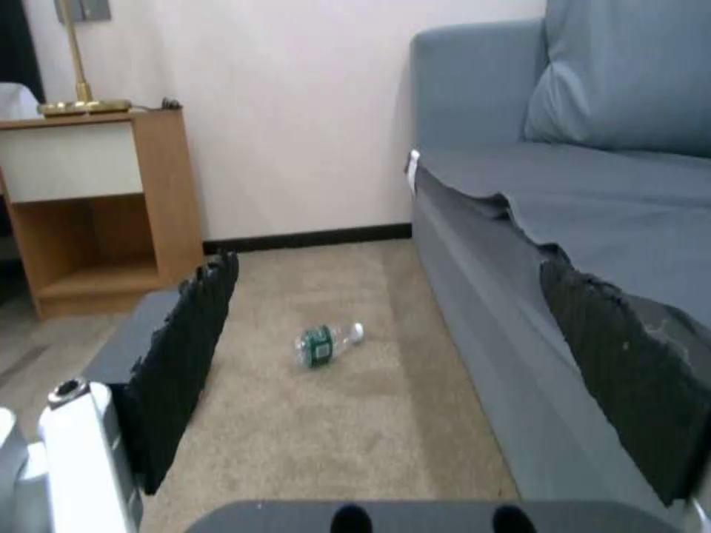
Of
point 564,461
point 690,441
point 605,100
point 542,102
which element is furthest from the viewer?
point 542,102

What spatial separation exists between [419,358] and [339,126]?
816 mm

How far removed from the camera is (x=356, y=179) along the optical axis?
4.761 feet

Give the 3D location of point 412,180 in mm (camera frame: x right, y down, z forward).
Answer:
(173, -195, 1105)

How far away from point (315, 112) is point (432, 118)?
1.460 ft

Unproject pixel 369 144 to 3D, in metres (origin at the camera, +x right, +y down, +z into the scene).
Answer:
(0.056, -0.357, 1.418)

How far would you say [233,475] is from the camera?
0.617 meters

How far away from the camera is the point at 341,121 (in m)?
1.393

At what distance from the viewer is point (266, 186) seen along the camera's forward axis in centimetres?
144.2

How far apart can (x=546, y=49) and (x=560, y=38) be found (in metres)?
0.066

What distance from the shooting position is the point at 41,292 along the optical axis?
1.095 m

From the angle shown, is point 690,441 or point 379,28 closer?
point 690,441

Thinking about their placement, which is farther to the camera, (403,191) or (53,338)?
(403,191)

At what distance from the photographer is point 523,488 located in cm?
50.1

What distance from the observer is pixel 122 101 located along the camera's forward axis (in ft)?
3.668

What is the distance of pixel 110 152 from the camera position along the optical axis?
994 mm

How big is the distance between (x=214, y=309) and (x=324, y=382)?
719 millimetres
